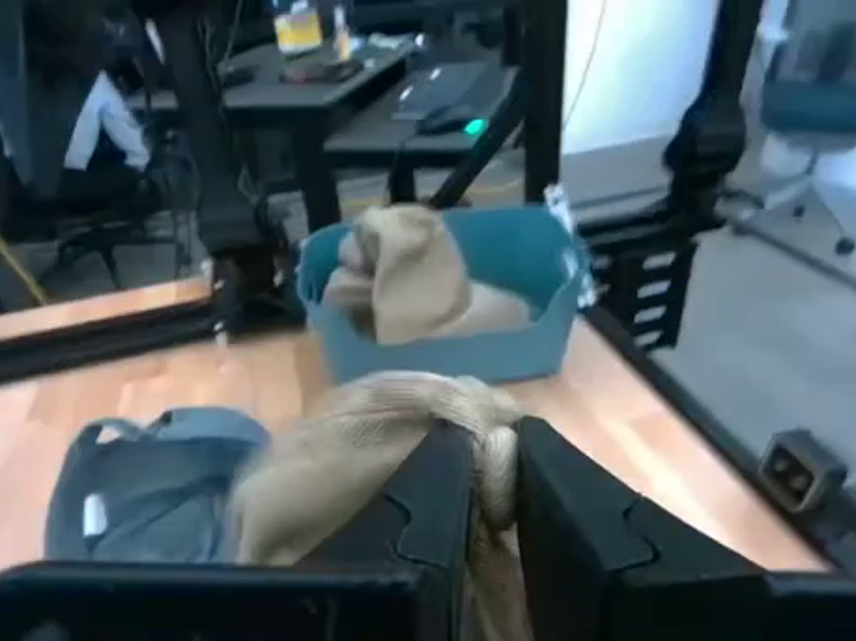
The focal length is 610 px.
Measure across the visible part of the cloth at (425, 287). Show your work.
True size ≈ 11.6 cm
Opposite edges: (374, 337), (460, 253)
Apparent size = √((460 - 374)² + (337 - 253)²) = 120 px
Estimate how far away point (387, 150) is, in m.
1.11
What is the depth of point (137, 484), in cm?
48.5
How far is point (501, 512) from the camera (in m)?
0.09
